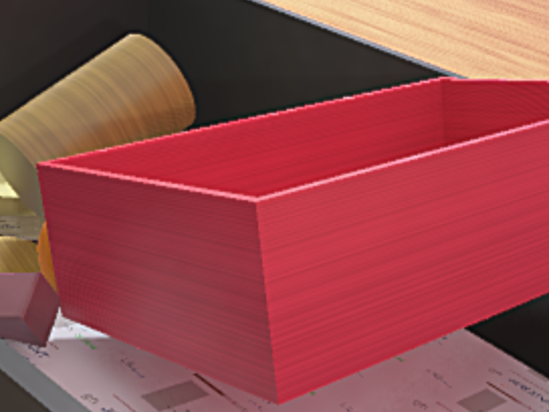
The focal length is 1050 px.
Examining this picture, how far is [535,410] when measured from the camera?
0.535m

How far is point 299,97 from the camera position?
2.417ft

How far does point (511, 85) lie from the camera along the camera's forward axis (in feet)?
1.893

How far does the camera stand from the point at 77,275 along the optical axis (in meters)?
0.461

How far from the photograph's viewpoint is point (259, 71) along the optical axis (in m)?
0.759

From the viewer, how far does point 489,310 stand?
0.423 meters

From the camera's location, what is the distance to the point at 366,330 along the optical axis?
0.381 m
